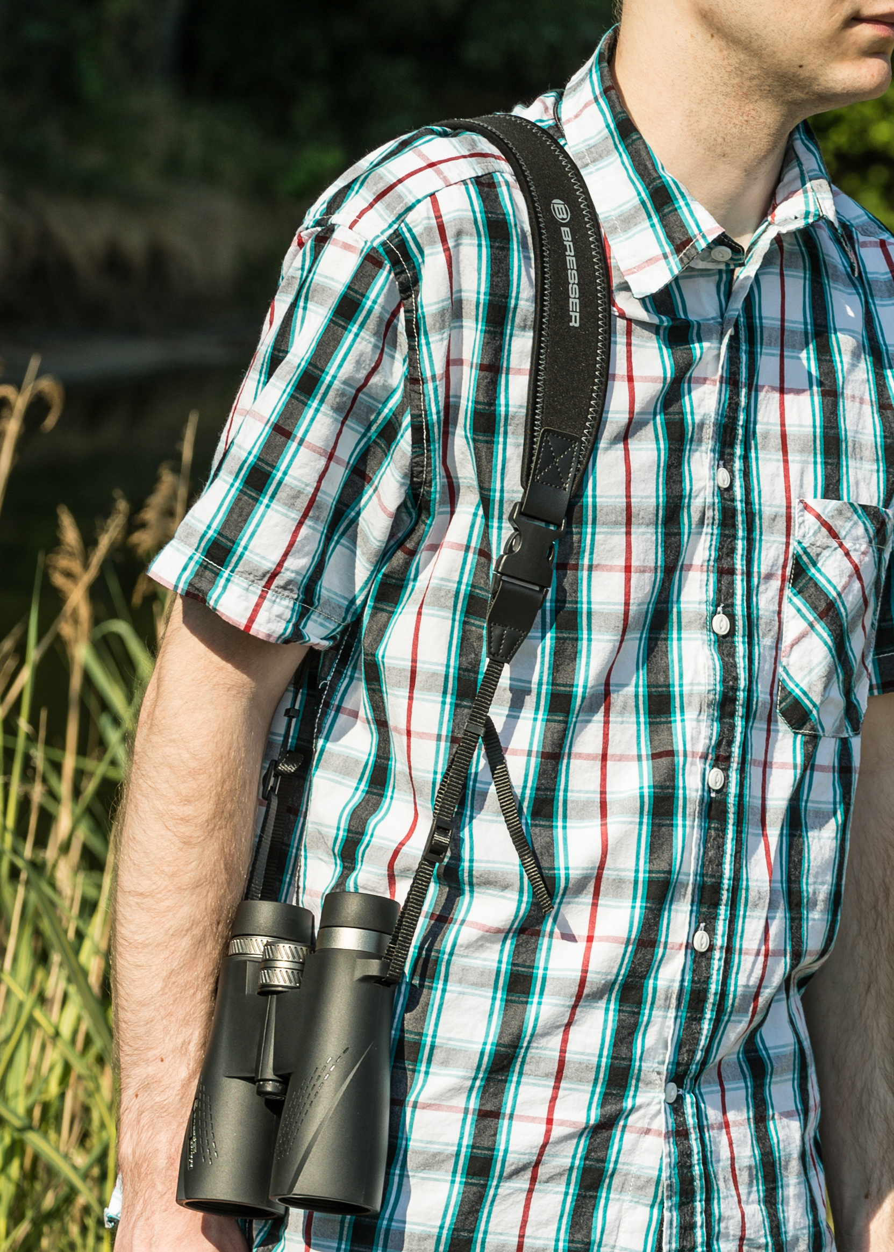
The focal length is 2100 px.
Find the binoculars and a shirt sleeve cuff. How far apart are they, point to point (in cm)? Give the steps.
Binoculars: pixel (297, 1064), depth ≈ 110.3 cm
Shirt sleeve cuff: pixel (243, 599), depth ≈ 111.3 cm
Difference across the image ≈ 24.6 cm
Depth difference = 111.3 − 110.3 = 1.0 cm
Straight-line distance = √(difference across the image² + depth difference²) = √(24.6² + 1.0²) = 24.6 cm
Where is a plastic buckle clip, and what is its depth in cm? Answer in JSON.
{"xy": [530, 550], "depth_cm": 111.3}
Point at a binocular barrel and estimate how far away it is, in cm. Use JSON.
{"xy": [240, 1068], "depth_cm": 111.8}
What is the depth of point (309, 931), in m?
1.149
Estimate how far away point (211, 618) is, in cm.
113.4
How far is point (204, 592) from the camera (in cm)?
111.9
